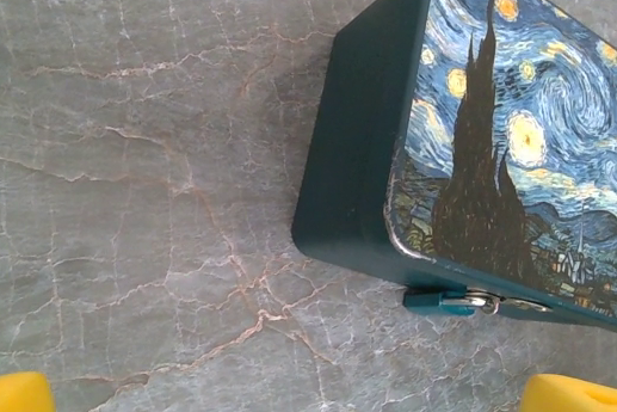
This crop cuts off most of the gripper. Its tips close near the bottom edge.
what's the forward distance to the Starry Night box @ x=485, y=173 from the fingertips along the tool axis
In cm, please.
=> 9.7
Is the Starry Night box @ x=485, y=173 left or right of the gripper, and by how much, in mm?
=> right by 74
